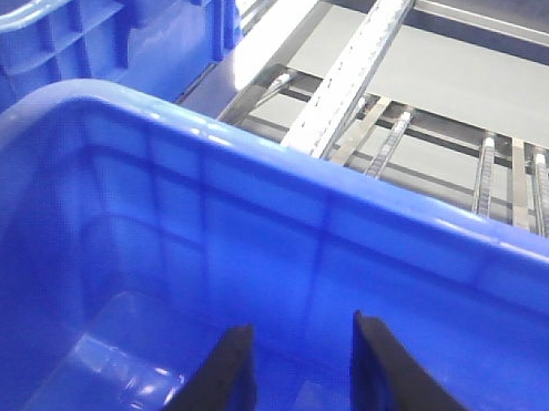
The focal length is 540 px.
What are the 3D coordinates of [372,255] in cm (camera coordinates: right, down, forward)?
(4.5, 2.3, 24.9)

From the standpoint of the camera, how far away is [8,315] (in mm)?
276

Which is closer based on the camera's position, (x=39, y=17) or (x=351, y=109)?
(x=39, y=17)

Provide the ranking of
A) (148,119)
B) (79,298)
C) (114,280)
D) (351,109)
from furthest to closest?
(351,109) > (114,280) > (79,298) > (148,119)

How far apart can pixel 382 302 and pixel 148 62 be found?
27.5cm

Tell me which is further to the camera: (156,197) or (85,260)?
(85,260)

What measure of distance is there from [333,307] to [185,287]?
0.099 metres

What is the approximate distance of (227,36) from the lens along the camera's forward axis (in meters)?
0.549

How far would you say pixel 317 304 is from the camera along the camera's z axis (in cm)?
29.1

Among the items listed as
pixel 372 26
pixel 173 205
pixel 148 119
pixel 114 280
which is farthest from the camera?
pixel 372 26

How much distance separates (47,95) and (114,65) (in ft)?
0.486

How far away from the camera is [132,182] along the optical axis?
0.288 meters

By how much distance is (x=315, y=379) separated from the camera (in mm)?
336

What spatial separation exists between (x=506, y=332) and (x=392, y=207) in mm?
83

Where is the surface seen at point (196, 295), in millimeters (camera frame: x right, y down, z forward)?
(-48, 55, 338)

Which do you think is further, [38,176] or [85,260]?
[85,260]

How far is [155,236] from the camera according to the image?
0.313 metres

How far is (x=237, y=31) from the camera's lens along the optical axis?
564mm

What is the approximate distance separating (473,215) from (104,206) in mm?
195

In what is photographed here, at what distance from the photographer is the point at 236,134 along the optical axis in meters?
0.247

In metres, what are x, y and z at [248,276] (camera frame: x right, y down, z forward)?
(-0.014, 0.039, 0.301)

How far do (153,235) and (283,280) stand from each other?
3.16 inches

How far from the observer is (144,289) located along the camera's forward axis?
1.179ft
